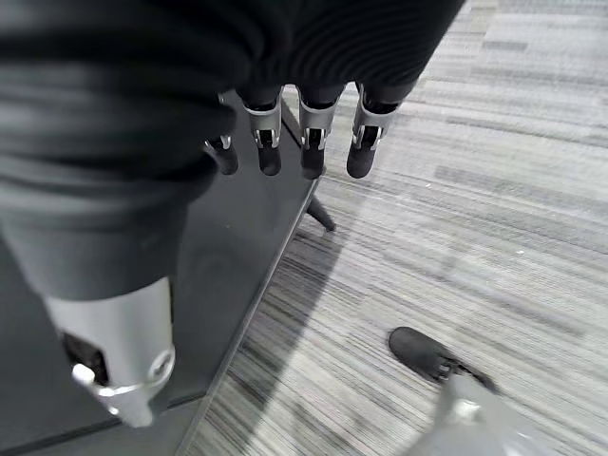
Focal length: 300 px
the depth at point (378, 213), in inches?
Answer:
about 25.5 in
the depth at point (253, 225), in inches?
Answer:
about 14.8 in
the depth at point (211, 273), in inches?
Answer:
about 13.6 in
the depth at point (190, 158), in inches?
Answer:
about 2.6 in
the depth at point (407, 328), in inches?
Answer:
about 22.1 in
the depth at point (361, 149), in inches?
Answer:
about 6.7 in
